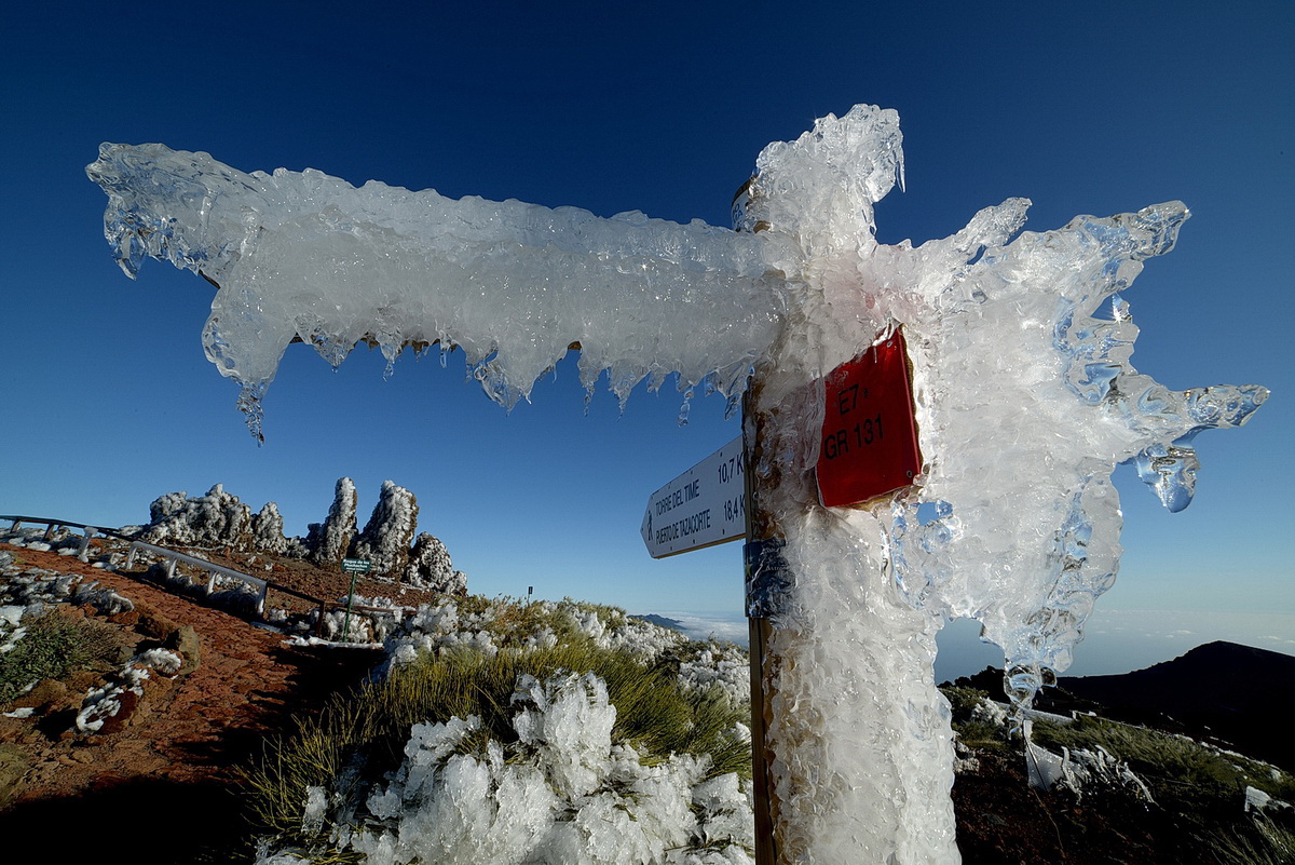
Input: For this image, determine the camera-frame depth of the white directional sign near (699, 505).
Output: Estimated at 89.6 cm.
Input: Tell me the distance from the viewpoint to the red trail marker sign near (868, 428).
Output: It's 63.2 cm away.
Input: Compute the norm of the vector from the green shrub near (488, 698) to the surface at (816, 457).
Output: ~117.8 cm
